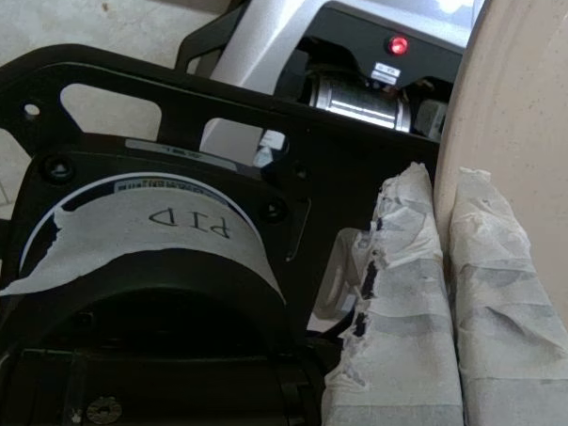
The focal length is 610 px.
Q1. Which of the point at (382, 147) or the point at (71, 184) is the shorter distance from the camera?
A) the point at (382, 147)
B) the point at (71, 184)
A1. B) the point at (71, 184)

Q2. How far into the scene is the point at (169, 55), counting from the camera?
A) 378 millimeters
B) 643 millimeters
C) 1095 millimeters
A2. C) 1095 millimeters

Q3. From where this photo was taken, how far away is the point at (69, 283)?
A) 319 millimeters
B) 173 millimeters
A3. B) 173 millimeters

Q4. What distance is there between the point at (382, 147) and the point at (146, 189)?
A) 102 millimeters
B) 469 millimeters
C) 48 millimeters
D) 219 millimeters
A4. A) 102 millimeters

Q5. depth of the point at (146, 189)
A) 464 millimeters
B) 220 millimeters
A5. B) 220 millimeters

